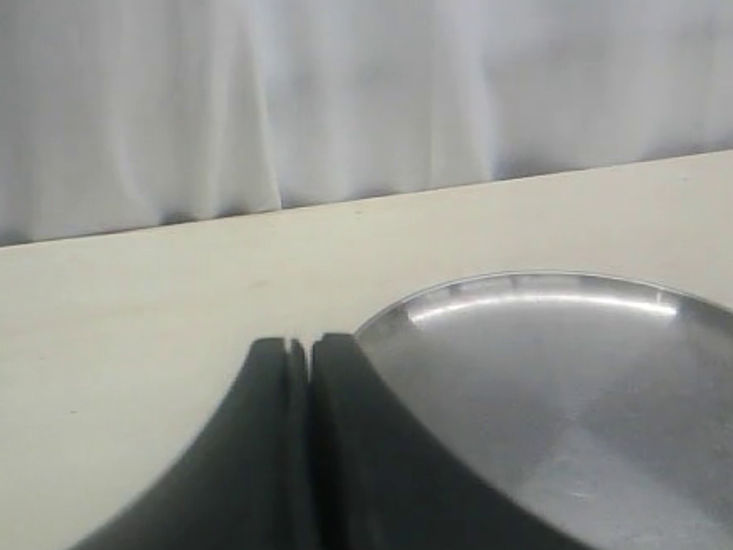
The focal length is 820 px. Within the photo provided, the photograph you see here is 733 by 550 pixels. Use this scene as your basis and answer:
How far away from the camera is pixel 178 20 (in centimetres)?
59.0

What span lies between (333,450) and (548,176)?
674 millimetres

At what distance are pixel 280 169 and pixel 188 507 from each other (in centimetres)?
62.1

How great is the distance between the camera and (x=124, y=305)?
1.869 ft

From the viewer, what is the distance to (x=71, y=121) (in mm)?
617

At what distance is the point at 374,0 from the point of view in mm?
624

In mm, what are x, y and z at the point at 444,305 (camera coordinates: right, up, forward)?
(49, -19, 526)

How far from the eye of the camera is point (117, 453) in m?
0.435

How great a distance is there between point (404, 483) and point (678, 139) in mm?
741

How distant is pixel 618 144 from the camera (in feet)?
2.436

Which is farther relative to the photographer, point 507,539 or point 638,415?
point 638,415

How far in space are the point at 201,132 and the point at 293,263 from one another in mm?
134

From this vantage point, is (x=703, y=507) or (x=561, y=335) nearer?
(x=703, y=507)

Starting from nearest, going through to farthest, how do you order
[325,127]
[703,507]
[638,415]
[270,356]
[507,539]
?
[507,539], [270,356], [703,507], [638,415], [325,127]

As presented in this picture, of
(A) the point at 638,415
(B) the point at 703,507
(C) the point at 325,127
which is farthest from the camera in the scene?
(C) the point at 325,127

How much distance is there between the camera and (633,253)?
608 millimetres

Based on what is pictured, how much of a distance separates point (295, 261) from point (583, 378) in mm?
234

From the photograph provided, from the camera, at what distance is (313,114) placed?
0.663 m

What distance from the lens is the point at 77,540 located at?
1.262 ft

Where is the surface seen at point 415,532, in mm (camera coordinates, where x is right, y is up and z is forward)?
(4, -21, 70)

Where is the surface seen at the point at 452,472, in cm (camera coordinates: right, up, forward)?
(0.8, -1.9, 8.3)

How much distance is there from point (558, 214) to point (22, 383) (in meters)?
0.415

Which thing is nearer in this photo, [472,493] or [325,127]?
[472,493]
